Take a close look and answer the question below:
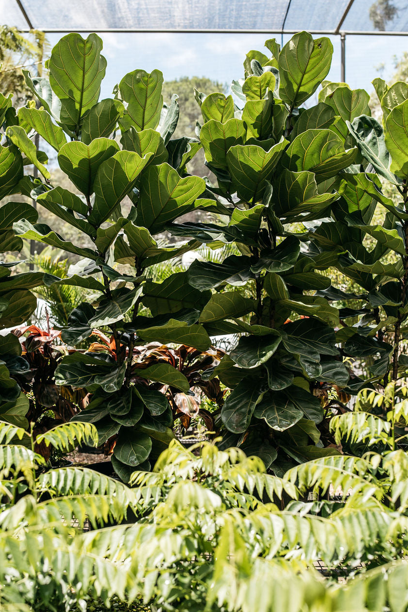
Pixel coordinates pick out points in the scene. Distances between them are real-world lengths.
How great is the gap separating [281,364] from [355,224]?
2.28 ft

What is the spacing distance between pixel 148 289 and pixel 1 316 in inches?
24.4

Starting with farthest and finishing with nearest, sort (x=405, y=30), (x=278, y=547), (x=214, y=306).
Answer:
(x=405, y=30)
(x=214, y=306)
(x=278, y=547)

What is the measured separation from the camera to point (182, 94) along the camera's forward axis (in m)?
10.5

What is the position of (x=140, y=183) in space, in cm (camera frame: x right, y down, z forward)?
(-26, -50, 236)

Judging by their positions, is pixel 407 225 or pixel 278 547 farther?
pixel 407 225

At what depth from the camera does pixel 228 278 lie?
7.59 ft

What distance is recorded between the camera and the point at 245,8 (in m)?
6.49

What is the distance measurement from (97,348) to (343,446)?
129 cm

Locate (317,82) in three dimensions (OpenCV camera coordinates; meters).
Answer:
(0.49, -0.96, 2.47)

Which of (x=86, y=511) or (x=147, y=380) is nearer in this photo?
(x=86, y=511)

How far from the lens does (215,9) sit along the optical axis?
6.51 m

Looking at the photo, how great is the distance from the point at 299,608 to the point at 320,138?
1871 millimetres

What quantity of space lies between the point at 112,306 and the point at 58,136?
734 mm

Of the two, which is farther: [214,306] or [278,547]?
[214,306]

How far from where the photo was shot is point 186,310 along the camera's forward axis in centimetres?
242

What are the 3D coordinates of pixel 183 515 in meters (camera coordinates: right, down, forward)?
(-0.04, 0.40, 1.09)

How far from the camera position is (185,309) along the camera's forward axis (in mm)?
2447

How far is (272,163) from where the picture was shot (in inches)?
87.5

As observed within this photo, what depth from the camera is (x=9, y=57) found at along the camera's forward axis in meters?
8.94

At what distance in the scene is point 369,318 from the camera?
109 inches

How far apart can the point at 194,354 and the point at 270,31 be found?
18.1ft

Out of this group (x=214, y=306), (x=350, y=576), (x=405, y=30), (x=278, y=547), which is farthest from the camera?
(x=405, y=30)
